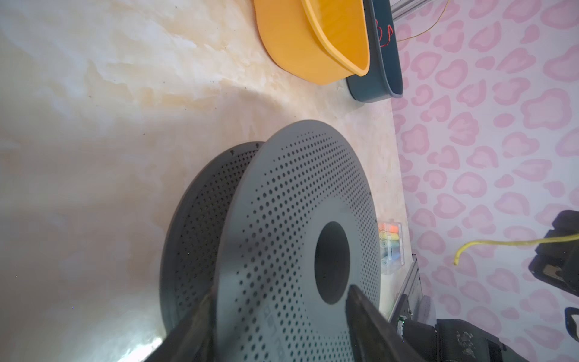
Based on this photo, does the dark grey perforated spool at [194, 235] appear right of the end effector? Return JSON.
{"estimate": false}

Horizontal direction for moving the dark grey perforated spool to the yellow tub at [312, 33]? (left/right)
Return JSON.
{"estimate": "right"}

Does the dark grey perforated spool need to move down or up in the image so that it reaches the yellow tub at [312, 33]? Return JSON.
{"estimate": "up"}

